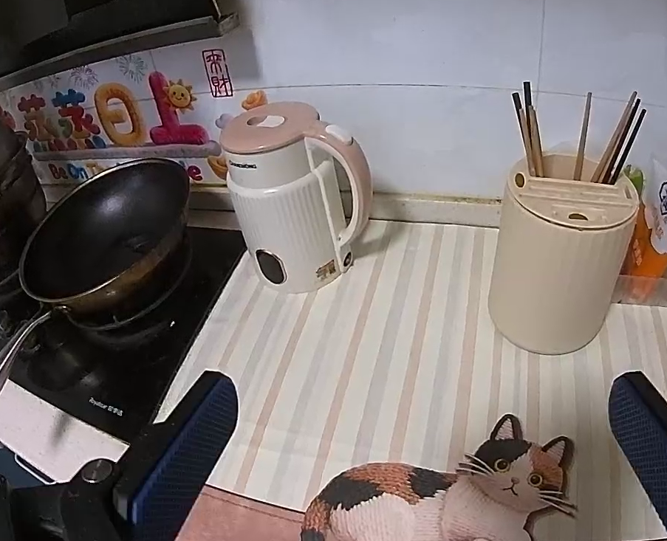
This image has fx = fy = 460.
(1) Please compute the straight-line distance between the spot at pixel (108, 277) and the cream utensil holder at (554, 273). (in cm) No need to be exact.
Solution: They're about 67 centimeters apart.
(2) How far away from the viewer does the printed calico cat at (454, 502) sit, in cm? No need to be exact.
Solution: Looks like 43 centimeters.
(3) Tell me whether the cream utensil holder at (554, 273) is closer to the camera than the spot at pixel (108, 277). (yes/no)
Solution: yes
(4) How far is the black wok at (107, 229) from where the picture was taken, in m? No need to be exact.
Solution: Depth: 0.74 meters.
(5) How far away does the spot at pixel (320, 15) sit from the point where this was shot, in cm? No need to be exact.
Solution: Maybe 54 centimeters.
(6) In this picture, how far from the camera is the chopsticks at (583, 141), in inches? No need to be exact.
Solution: Around 18 inches.
